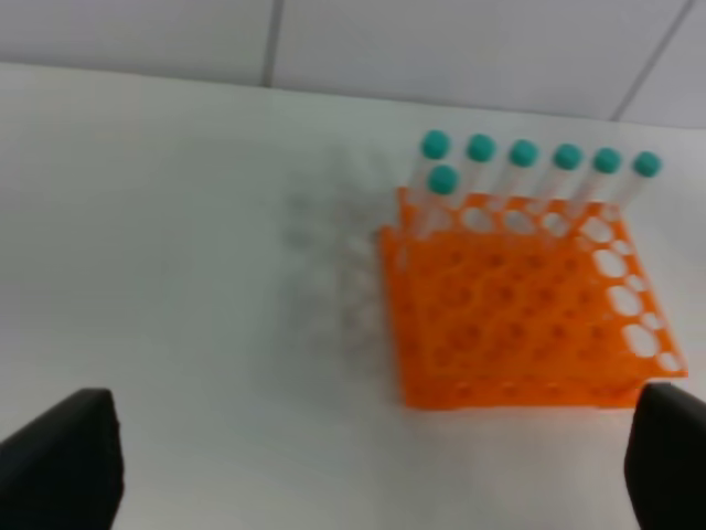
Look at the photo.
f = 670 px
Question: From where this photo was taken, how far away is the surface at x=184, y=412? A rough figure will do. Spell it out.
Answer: Seventeen inches

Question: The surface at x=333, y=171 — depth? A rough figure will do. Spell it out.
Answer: Twenty-four inches

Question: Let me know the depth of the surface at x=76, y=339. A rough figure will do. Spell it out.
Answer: Seventeen inches

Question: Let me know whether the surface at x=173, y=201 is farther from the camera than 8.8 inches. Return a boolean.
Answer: True

